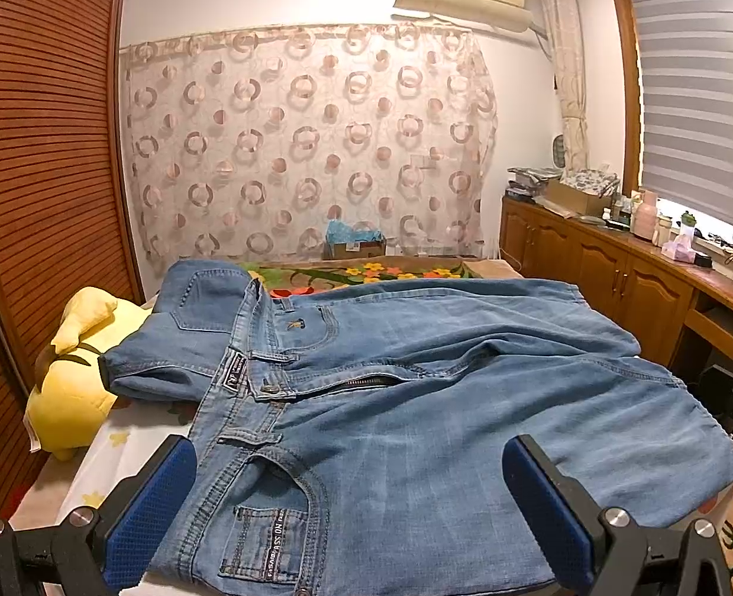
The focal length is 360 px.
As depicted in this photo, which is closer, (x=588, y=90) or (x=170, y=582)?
(x=170, y=582)

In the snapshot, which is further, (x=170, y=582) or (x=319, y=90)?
(x=319, y=90)

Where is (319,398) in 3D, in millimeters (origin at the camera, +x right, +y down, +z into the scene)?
(-42, 89, 314)

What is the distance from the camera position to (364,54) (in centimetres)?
176.8

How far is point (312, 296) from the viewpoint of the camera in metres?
0.518

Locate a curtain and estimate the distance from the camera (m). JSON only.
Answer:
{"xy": [310, 143], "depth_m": 1.929}

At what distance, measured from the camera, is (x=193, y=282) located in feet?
1.502

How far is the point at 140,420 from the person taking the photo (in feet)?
0.946

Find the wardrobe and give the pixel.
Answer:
(2, 179)

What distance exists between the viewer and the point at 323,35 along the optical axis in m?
1.686

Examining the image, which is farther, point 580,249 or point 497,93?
point 497,93

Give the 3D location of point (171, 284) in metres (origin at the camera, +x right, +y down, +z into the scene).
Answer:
(-0.266, -0.023, 0.451)

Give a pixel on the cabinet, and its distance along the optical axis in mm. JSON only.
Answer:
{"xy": [628, 280], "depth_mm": 1248}

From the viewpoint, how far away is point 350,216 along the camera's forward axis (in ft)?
6.959

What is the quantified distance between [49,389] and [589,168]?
2498 mm

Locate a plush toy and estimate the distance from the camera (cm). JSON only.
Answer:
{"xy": [73, 380], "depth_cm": 42.4}

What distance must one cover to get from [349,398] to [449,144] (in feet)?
6.740

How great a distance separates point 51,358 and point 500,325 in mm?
687

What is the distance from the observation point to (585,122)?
68.71 inches

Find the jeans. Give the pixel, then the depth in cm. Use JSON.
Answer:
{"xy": [416, 415], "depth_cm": 29.5}

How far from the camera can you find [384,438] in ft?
0.889

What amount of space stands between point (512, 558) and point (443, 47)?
2.374 meters
